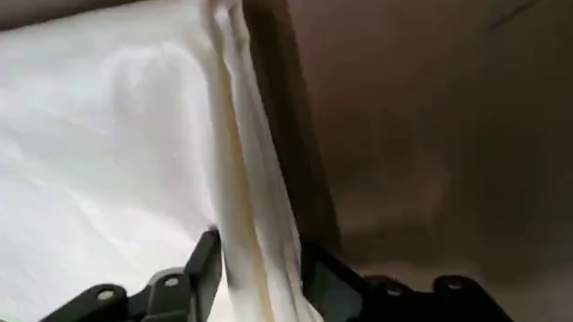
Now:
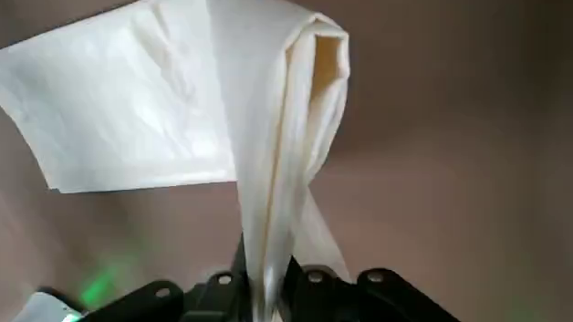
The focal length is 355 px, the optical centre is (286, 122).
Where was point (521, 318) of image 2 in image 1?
out of view
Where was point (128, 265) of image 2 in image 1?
out of view
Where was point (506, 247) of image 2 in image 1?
out of view
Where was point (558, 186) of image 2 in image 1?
out of view
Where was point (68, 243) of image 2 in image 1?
out of view
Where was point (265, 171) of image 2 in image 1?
moved
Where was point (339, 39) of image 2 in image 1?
moved
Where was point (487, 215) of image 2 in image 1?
out of view
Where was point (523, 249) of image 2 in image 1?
out of view
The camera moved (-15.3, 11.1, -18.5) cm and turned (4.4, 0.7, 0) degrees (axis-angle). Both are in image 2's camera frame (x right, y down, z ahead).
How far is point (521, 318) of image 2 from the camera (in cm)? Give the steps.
In image 1: out of view, so can't triangulate
Depth ≈ 43.7 cm
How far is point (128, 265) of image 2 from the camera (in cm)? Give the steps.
In image 1: out of view, so can't triangulate
Depth ≈ 66.7 cm
